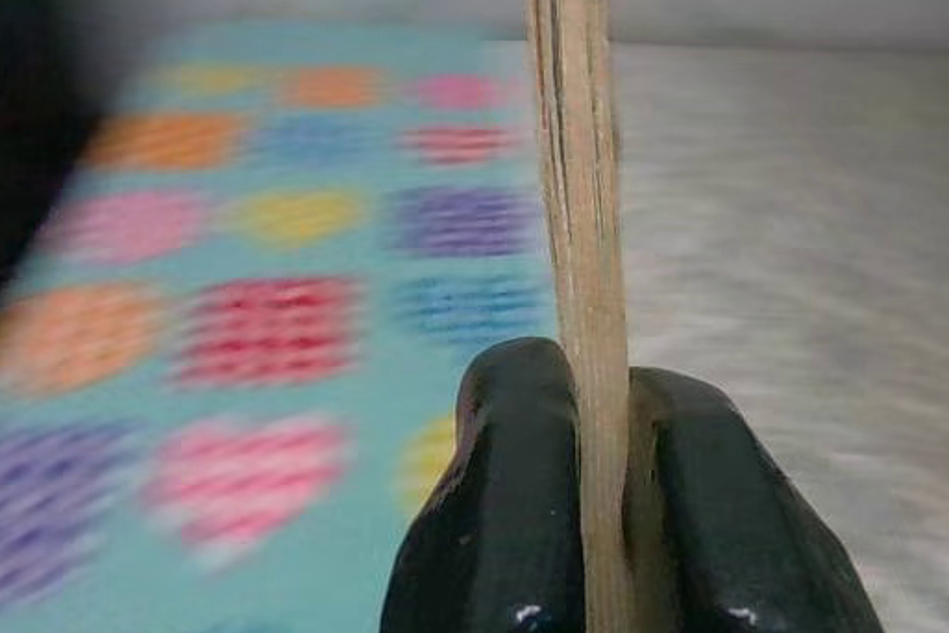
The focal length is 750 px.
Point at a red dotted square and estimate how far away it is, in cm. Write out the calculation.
Pixel: (263, 332)
Opposite edges: (192, 333), (352, 329)
Apparent size = sqrt((352 - 192)^2 + (333 - 329)^2) = 160 px
Real size: about 13.1 cm
Depth = focal length * real size / apparent size = 750 * 13.1 / 160 = 61.4 cm
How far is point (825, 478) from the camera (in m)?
0.56
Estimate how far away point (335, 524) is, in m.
0.49
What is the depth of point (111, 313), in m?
0.64
